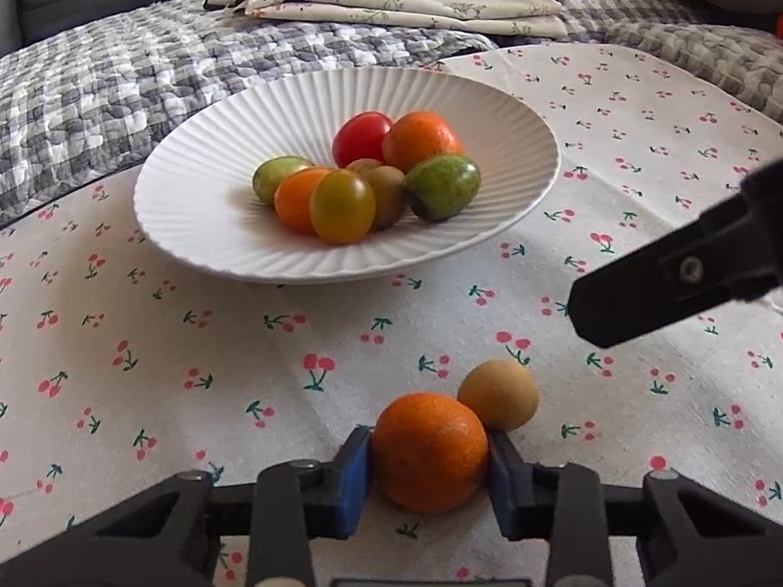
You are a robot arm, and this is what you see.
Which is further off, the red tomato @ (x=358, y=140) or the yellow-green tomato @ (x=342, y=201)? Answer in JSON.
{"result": "red tomato"}

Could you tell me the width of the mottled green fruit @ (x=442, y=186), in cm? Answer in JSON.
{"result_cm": 3.3}

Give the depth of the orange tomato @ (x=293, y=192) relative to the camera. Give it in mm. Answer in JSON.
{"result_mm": 221}

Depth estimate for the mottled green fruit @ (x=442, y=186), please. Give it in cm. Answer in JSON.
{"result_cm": 20.9}

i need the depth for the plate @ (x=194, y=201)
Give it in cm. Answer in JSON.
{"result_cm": 22.6}

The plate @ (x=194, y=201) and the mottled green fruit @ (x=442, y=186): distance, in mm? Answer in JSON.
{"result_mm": 121}

